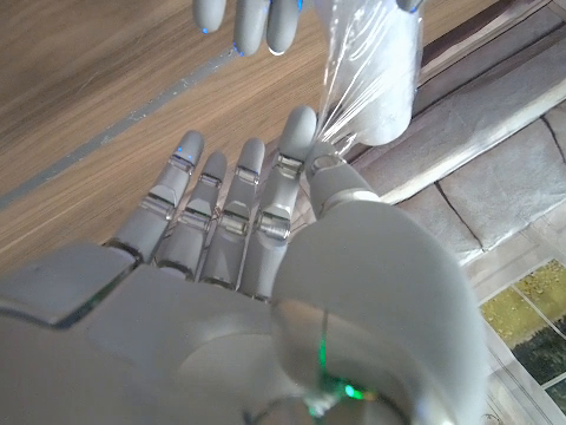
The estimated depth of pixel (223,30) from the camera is 278mm.
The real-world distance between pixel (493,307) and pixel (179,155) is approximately 583mm.
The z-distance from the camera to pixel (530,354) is 476mm.
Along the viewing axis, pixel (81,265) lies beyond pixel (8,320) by 22mm.
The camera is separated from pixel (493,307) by 503mm.
